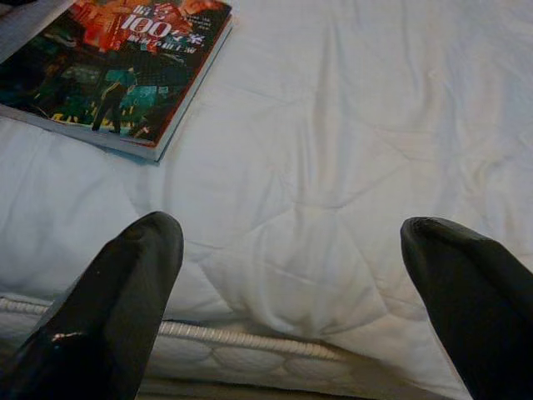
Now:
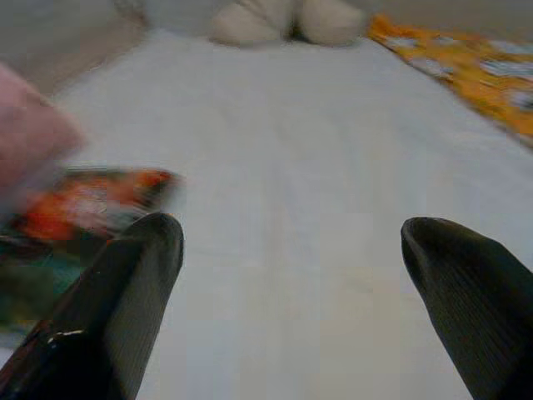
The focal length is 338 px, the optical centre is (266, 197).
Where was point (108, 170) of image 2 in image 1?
out of view
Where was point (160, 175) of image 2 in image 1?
[213, 2]
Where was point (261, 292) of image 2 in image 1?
[309, 140]
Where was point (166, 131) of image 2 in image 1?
out of view
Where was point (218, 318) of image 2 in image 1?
[270, 154]
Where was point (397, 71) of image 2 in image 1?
out of view
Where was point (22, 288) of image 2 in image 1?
[85, 91]
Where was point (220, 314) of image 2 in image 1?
[272, 150]
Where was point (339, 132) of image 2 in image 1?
out of view
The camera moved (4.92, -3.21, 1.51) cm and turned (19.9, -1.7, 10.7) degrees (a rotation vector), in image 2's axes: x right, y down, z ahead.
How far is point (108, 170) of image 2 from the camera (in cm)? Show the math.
Match in image 1: out of view, so can't triangulate
Estimated depth ≈ 38.5 cm
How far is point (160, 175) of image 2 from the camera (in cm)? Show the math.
Match in image 1: (213, 2)
Lens distortion: small
With the camera's turn undone = (213, 2) rotated by (-19.9, 1.7, -10.7) degrees = (208, 147)
Shift in x = 208 − 160 = 48 px
Pixels from centre = 208 − 266 = -58 px
Depth = (focal length × move right − pixels from centre × move ahead) ÷ shift = (338 × 4.92 − (-58) × 1.51) ÷ 48 = (1662.96 − (-87.58)) ÷ 48 = 1750.54 ÷ 48 = 36.5 cm
